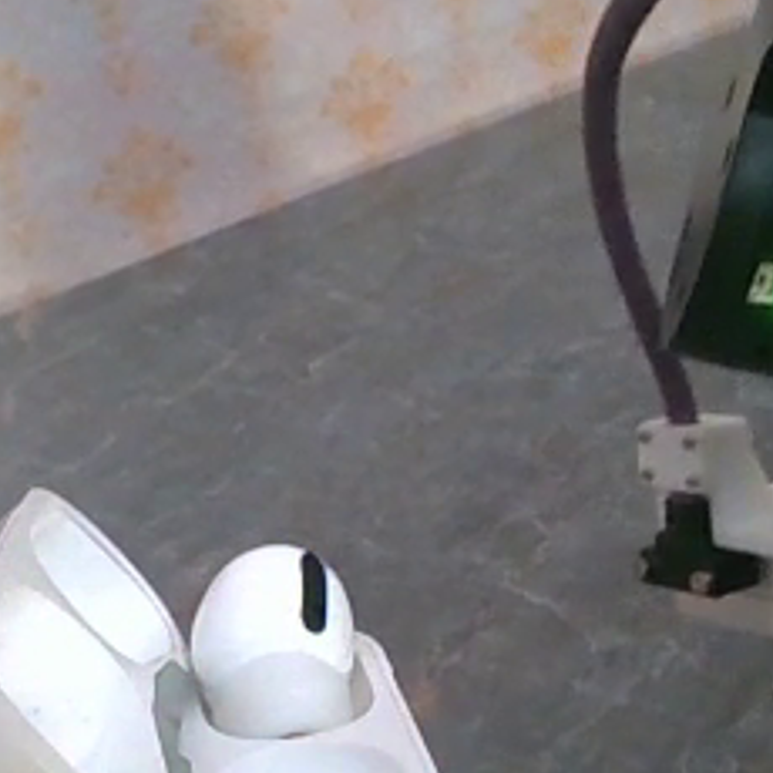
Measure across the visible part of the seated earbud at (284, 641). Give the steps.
True span ≈ 1.5 cm
Endpoints: (189, 641), (354, 641)
Apparent span = 354 - 189 = 165 px
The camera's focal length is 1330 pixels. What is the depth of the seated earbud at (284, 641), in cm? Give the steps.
Depth = focal length × true span / apparent span = 1330 × 1.5 / 165 = 12.1 cm
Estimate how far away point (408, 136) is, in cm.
77.7
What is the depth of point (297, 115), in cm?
72.9
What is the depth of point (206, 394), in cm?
58.3
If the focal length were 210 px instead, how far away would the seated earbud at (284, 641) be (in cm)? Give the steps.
Depth = focal length × true span / apparent span = 210 × 1.5 / 165 = 1.9 cm
